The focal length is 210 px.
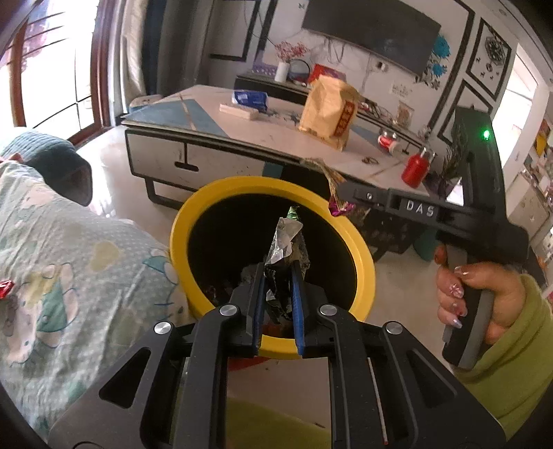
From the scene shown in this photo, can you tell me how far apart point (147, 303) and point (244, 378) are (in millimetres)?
577

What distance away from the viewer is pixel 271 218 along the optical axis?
37.3cm

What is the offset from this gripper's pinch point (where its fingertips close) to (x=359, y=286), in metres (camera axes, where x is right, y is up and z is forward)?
(0.112, -0.055, 0.132)

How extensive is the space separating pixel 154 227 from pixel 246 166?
51.6 cm

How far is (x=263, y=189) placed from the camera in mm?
342

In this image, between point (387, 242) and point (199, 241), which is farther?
point (387, 242)

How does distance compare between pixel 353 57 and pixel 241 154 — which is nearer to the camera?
pixel 241 154

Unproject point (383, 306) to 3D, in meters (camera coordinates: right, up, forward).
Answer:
(0.492, -0.398, 0.840)

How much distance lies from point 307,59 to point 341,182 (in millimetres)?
2082

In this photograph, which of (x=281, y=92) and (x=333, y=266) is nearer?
(x=333, y=266)

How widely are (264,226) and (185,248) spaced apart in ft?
0.604

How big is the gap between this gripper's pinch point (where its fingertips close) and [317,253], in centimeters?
25.4

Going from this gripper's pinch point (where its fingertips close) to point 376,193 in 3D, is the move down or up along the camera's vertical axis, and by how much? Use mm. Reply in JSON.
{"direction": "up", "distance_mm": 57}

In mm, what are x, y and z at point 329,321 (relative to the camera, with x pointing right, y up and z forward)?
(19, -36, 69)

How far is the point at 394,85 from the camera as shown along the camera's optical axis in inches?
60.76

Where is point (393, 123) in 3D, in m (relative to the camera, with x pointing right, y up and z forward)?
(1.099, 0.915, 1.645)

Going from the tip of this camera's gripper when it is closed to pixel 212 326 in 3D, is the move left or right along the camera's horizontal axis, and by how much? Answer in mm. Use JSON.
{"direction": "left", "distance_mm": 22}

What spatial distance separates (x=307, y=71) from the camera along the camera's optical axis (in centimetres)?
169.3

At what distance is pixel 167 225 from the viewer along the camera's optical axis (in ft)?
2.830

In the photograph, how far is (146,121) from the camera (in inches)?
24.36

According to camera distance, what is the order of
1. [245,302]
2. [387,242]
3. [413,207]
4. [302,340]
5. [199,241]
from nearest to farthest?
[302,340]
[245,302]
[413,207]
[199,241]
[387,242]

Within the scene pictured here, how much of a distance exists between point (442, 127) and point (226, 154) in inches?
89.76

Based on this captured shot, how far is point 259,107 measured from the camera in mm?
835

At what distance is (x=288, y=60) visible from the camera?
5.172 ft

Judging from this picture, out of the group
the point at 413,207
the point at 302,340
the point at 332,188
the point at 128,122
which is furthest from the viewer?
the point at 128,122

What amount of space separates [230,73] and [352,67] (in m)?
1.259

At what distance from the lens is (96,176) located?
0.971 meters
